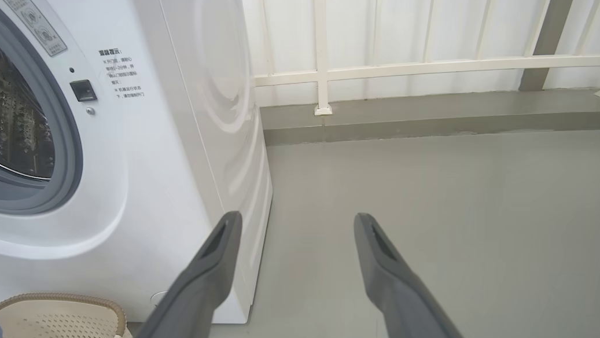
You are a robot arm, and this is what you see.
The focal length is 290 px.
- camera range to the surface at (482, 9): 0.924 metres
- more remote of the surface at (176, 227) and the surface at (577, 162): the surface at (577, 162)
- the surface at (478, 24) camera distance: 0.947 metres
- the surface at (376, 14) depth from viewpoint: 0.927 metres
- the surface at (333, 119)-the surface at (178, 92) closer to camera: the surface at (178, 92)
